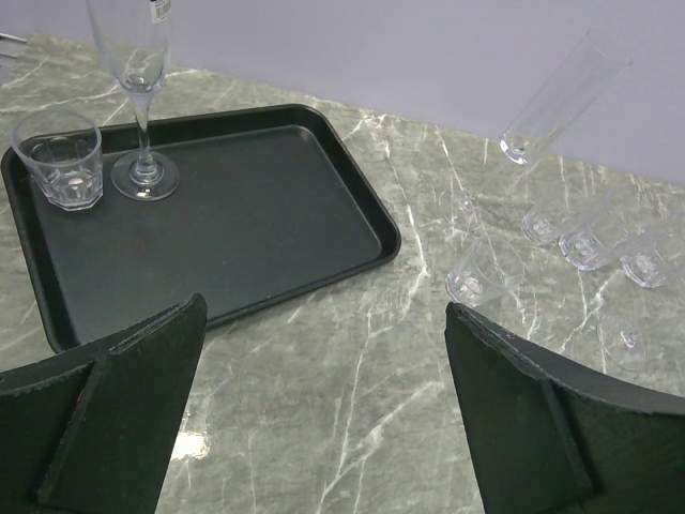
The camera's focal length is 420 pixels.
[request] Which would survive longer if the image were gradually cropped from the left: the tall straight flute seen at (563, 97) or the tall stemmed flute seen at (142, 118)?
[reply] The tall straight flute
[request] Suppose the image is cut down the middle and the two halves trade places. Would the tall straight flute seen at (563, 97) then sit in the left-hand half?
[reply] Yes
[request] If grasping right here misses the tall stemmed flute seen at (142, 118), was the gripper too far to the left or right in the camera view?
[reply] Right
